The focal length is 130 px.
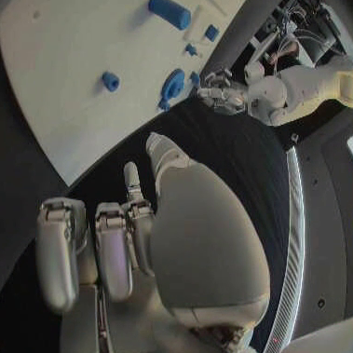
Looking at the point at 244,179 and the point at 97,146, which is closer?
the point at 97,146

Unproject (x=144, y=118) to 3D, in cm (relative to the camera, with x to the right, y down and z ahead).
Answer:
(-6.8, -10.3, 26.4)

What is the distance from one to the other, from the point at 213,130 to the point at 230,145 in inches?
7.89

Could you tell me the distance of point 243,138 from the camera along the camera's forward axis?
1.244 m

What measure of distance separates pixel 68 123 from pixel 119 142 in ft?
0.468

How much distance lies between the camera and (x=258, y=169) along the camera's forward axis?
121.2 cm

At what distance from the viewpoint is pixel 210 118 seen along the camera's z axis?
1.074 metres

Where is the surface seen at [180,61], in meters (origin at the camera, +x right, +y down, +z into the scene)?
(0.010, -0.177, 0.206)

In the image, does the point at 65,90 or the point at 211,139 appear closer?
the point at 65,90

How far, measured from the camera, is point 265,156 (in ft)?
4.505

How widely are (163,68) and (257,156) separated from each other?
1.438m

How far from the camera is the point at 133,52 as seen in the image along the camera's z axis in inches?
4.21

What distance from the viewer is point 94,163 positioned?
202 mm

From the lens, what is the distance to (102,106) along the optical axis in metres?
0.130

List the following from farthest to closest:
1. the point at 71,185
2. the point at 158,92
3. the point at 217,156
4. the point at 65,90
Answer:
the point at 217,156 > the point at 158,92 > the point at 71,185 > the point at 65,90

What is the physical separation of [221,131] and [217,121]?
0.090 metres

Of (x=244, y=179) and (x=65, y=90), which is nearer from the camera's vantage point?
(x=65, y=90)

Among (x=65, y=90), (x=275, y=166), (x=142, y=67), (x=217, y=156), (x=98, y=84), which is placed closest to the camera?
(x=65, y=90)

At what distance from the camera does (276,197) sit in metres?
1.233

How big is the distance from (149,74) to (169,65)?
0.048 m

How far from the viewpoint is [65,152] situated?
0.118 metres

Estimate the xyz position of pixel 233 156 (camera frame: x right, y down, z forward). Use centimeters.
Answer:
(50.9, -15.3, 107.2)

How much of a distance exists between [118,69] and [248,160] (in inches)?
51.68
